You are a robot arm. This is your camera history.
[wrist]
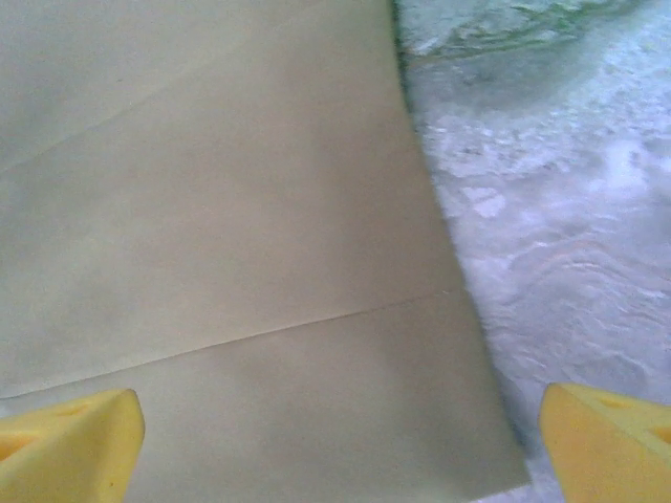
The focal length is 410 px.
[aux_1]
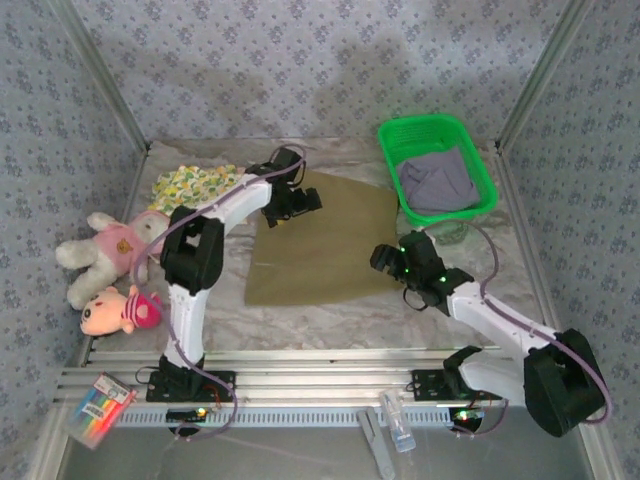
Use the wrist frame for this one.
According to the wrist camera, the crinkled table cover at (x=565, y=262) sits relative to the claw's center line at 0.7 cm up.
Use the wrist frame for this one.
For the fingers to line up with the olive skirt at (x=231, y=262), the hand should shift 5.4 cm left.
